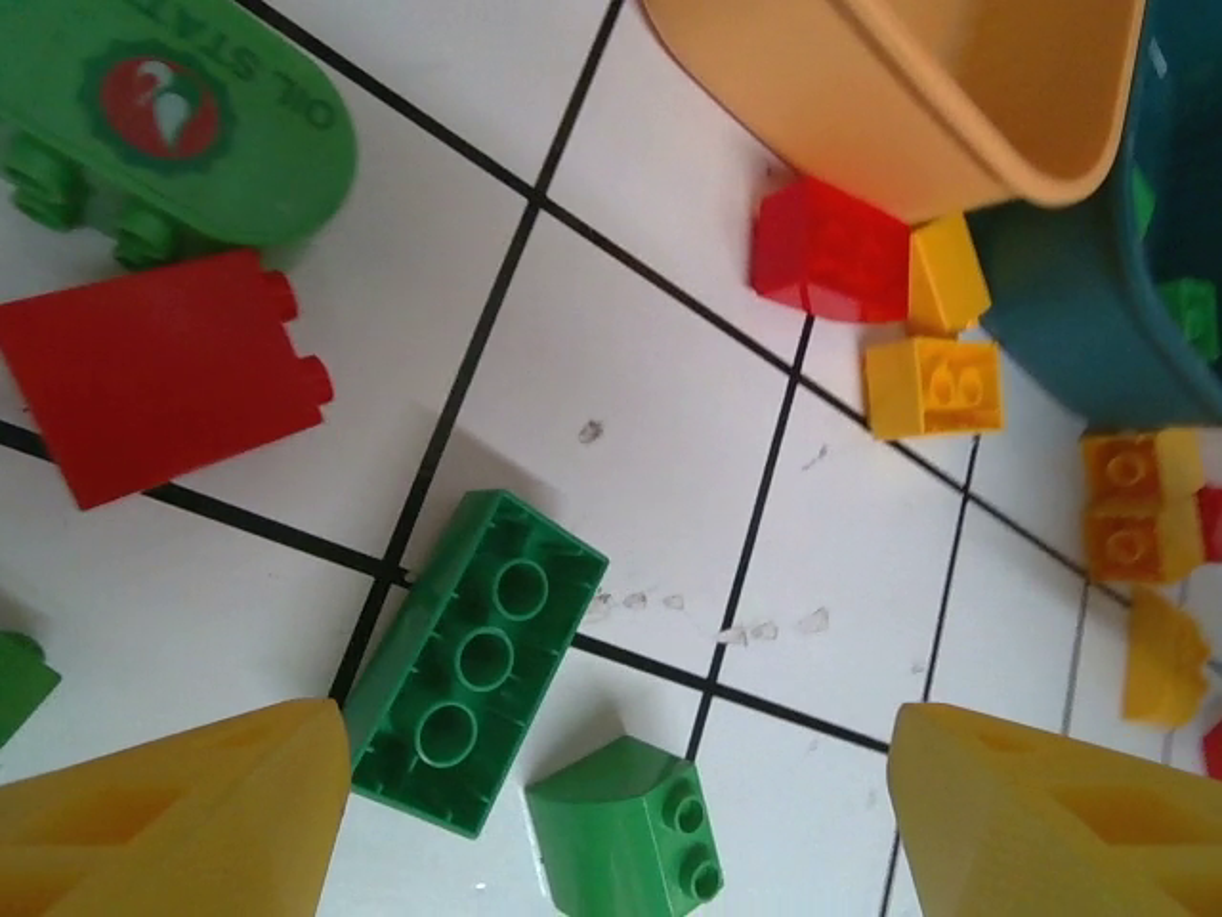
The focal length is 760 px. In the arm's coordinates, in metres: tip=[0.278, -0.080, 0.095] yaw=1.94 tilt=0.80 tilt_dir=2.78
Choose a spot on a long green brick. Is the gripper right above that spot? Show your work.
Long green brick: pixel (478, 660)
Spot straight below the gripper: (419, 661)
Offset right in the image ≈ 0.015 m
Offset up in the image ≈ -0.001 m
Image right, in the arm's axes = (cos(yaw), sin(yaw)) = (cos(1.94), sin(1.94)) = (-0.361, 0.933)
Image up, in the arm's axes = (-sin(yaw), cos(yaw)) = (-0.933, -0.361)
Move = offset right × image right + offset up × image up = 0.015 × (-0.361, 0.933) + (-0.001) × (-0.933, -0.361) = (-0.004, 0.014) m
New position = tip + move = (0.278, -0.080) + (-0.004, 0.014) = (0.274, -0.066) m
Length of the move = √((-0.004)² + 0.014²) = 0.015 m
Lined up (within 0.02 m)? 0.015 < 0.02, so yes
